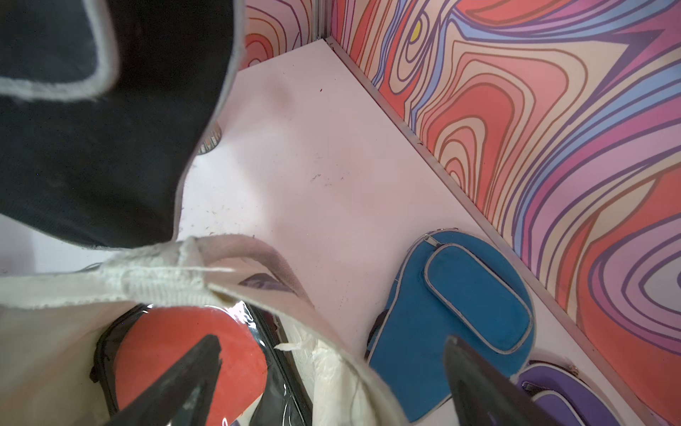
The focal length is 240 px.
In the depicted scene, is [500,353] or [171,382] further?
[500,353]

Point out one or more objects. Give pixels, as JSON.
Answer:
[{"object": "red paddle", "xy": [185, 347]}]

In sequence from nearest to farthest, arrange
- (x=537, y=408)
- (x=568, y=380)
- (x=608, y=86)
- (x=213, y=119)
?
1. (x=537, y=408)
2. (x=213, y=119)
3. (x=608, y=86)
4. (x=568, y=380)

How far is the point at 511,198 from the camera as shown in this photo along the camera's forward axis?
0.405m

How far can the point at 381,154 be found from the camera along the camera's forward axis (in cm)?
47.2

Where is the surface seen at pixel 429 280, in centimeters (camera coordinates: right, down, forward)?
(14.8, 9.3, 35.0)

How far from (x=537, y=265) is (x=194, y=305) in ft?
1.731

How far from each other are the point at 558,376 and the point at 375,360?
264 millimetres

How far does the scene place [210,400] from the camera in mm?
87

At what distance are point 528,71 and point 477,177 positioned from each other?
17.1cm

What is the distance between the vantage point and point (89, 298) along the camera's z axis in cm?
9.3

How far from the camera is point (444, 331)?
0.331 meters

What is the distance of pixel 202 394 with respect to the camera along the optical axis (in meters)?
0.081

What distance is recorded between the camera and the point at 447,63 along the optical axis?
39.8 centimetres

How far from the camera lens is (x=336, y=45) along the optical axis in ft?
1.981

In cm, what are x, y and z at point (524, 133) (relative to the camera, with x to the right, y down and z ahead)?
(28.7, -10.8, 34.9)

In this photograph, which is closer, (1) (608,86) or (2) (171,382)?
(2) (171,382)

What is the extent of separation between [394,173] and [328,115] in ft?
0.588
